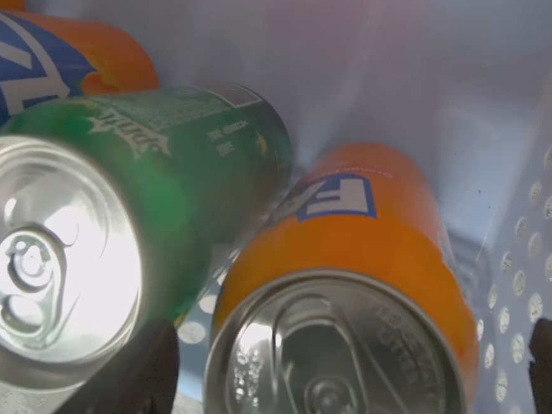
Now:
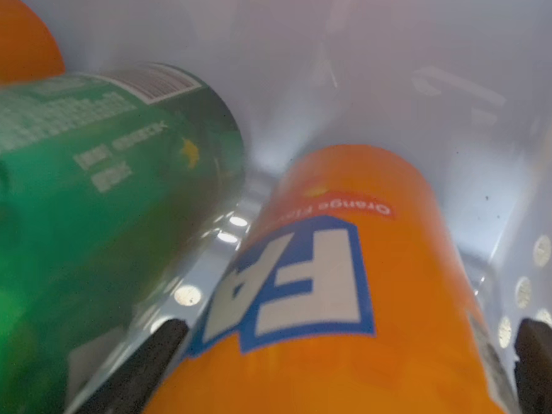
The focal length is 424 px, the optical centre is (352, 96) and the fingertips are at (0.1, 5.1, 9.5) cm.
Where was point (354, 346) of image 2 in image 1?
[363, 221]
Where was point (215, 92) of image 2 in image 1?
[271, 105]
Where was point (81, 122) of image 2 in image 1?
[205, 114]
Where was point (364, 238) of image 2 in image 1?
[374, 184]
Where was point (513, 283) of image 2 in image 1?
[500, 258]
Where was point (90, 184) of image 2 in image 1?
[216, 150]
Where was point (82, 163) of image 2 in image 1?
[211, 138]
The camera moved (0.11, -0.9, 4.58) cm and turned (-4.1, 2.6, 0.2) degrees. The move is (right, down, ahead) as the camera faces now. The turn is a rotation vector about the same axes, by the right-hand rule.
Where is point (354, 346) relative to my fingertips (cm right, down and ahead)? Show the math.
In image 1: (363, 221)
Lens distortion: small
Corrected for the turn = (363, 221) rotated by (4.1, -2.6, -0.2) degrees = (344, 189)
Shift in y = 189 − 346 = -157 px
Pixels from centre = 189 − 96 = 93 px
Depth = (focal length × move down − pixels from centre × move ahead) / shift = (424 × (-0.9) − 93 × 4.58) / (-157) = (-381.6 − 425.94) / (-157) = -807.54 / (-157) = 5.1 cm
Right of the camera ≈ 0.0 cm
Down from the camera ≈ 2.8 cm
From the fingertips = (right, down, depth) − fingertips = (0.0, 2.8, 5.1) − (0.1, 5.1, 9.5) = (-0.1, -2.3, -4.4) cm
Would the fingertips close on that exact spot? no
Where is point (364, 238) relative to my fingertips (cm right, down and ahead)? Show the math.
In image 1: (374, 184)
Lens distortion: small
Corrected for the turn = (374, 184) rotated by (4.1, -2.6, -0.2) degrees = (355, 153)
Shift in y = 153 − 238 = -85 px
Pixels from centre = 153 − 96 = 57 px
Depth = (focal length × move down − pixels from centre × move ahead) / shift = (424 × (-0.9) − 57 × 4.58) / (-85) = (-381.6 − 261.06) / (-85) = -642.66 / (-85) = 7.6 cm
Right of the camera = (x − centre x) × depth / focal length = (364 − 352) × 7.6 / 424 = 0.2 cm
Down from the camera = (y − centre y) × depth / focal length = (238 − 96) × 7.6 / 424 = 2.5 cm
From the fingertips = (right, down, depth) − fingertips = (0.2, 2.5, 7.6) − (0.1, 5.1, 9.5) = (0.1, -2.6, -1.9) cm
Would the fingertips close on that exact spot? no
